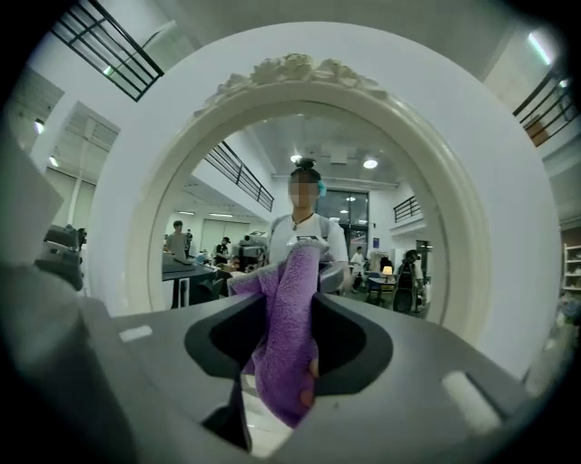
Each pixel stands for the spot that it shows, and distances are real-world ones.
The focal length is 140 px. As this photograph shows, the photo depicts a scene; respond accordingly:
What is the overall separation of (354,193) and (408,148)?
686.1 cm

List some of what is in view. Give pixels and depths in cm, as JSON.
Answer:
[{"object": "cloth", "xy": [285, 335], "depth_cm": 8.5}]

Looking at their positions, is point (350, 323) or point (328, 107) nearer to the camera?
point (350, 323)

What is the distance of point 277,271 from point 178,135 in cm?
28.1

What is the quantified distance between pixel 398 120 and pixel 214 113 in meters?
0.267

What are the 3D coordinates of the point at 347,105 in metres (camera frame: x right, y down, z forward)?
(0.077, -0.167, 0.141)

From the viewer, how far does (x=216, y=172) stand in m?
2.938

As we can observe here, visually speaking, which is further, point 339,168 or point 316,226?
point 339,168

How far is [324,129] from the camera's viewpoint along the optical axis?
3.656m

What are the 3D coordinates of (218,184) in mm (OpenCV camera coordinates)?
(-1775, -1085, 3068)

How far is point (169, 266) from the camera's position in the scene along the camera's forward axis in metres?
0.640

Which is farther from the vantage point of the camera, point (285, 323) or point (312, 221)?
point (312, 221)

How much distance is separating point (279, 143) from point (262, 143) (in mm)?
595

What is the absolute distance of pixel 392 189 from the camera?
5.534 meters

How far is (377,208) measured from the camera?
5.695m

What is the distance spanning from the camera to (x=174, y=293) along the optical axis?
0.613 metres

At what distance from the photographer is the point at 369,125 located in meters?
0.141

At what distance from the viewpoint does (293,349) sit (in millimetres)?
80
